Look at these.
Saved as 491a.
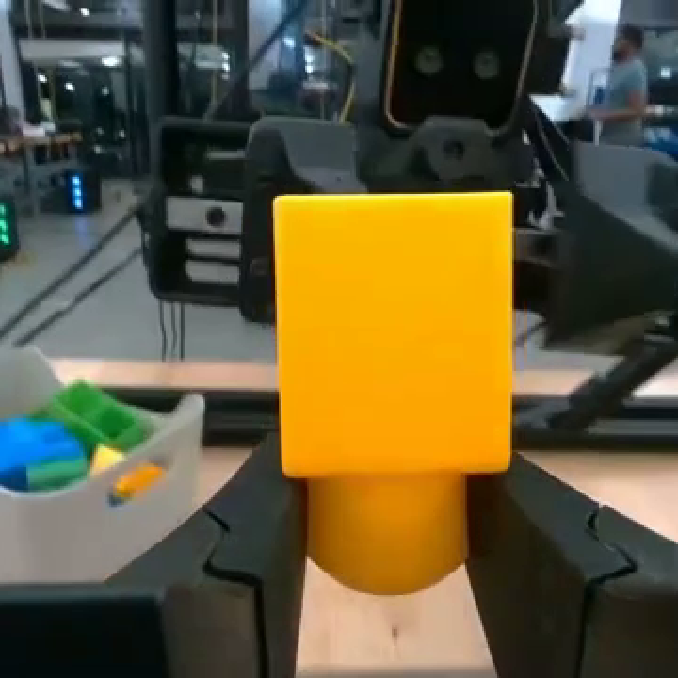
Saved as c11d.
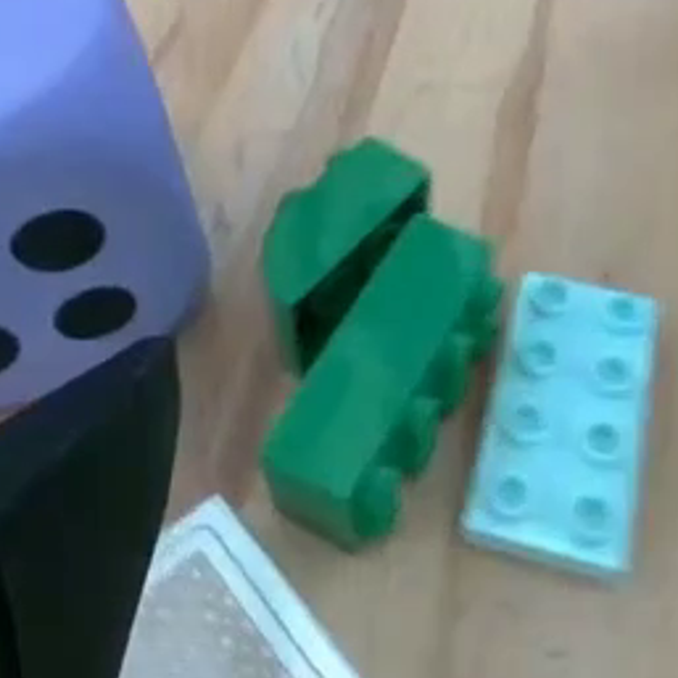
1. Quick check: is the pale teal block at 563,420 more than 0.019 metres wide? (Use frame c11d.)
Yes
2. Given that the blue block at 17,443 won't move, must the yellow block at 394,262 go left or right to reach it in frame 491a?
left
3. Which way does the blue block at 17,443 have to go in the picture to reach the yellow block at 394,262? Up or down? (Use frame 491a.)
up
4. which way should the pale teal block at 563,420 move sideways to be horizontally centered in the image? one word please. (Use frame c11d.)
left
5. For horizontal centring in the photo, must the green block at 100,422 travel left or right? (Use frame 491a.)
right
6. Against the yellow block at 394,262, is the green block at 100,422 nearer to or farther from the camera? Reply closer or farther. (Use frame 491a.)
farther
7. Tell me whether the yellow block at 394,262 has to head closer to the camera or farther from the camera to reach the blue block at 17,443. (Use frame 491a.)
farther
